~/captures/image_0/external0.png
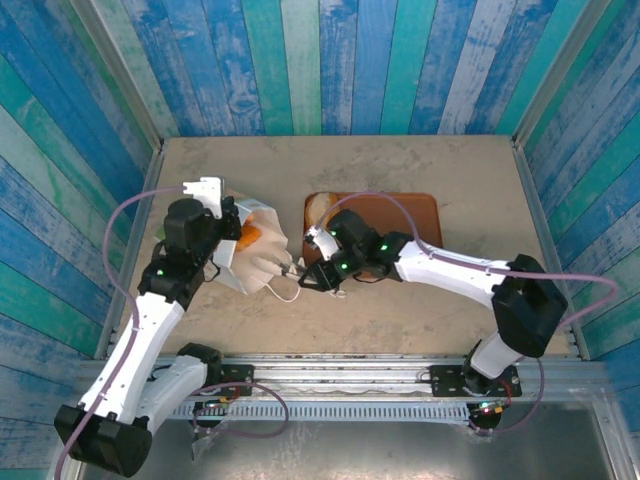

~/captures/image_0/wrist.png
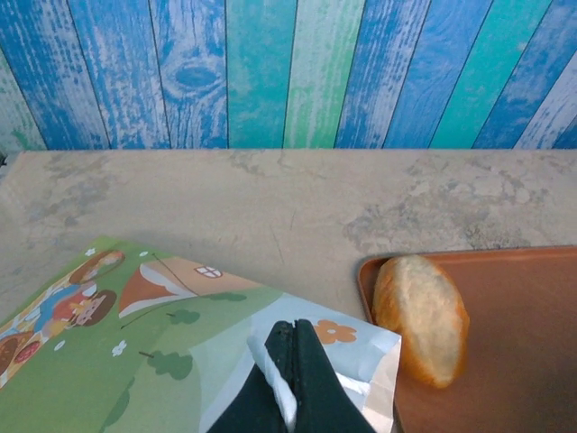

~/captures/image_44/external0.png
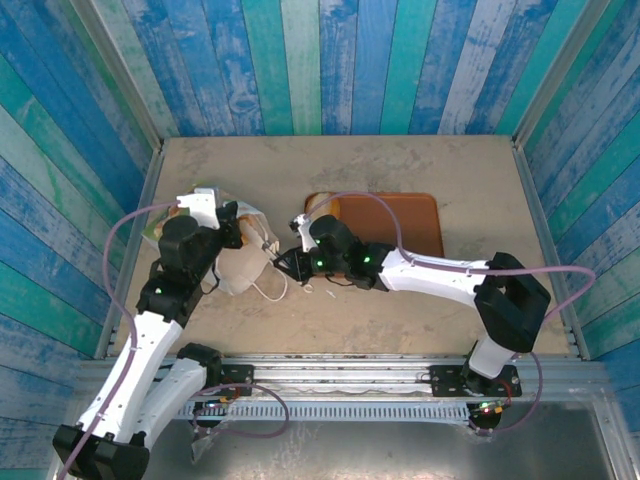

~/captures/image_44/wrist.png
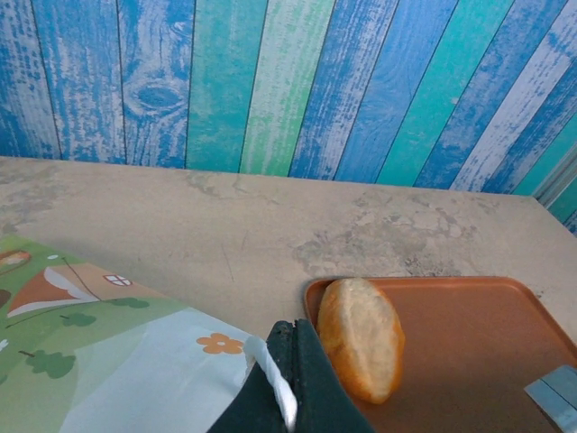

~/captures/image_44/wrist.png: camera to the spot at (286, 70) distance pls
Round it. 55 cm.
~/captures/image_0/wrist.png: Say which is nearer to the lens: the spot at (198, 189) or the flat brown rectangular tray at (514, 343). The flat brown rectangular tray at (514, 343).
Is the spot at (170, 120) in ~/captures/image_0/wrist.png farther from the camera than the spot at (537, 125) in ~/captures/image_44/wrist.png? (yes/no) No.
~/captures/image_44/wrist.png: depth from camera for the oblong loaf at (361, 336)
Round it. 36 cm.
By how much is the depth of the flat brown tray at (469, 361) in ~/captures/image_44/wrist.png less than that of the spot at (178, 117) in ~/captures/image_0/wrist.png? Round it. 12 cm.
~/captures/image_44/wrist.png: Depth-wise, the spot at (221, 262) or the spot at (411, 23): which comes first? The spot at (221, 262).
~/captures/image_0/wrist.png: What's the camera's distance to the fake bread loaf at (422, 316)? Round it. 34 cm.
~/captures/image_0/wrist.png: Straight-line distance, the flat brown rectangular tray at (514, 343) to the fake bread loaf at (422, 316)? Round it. 14 cm.
